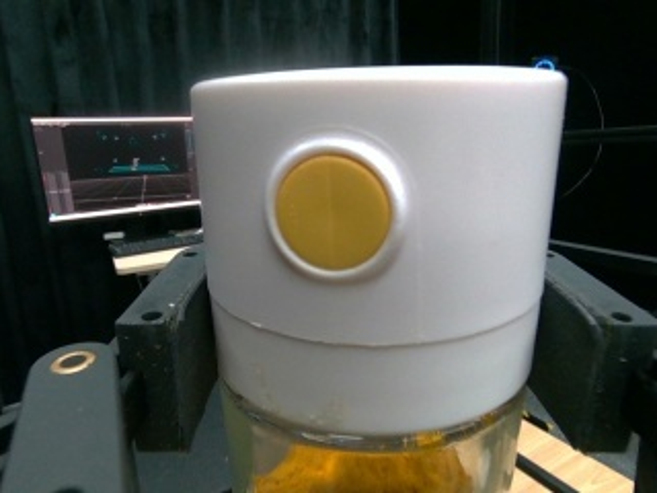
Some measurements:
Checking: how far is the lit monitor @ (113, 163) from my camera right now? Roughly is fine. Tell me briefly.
Estimated at 1.52m.
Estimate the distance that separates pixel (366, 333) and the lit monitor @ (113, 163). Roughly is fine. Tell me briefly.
Approximately 1.67m.
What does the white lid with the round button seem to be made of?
It seems to be made of plastic.
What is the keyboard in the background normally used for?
It is normally used for typing on a computer.
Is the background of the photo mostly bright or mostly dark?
Mostly dark
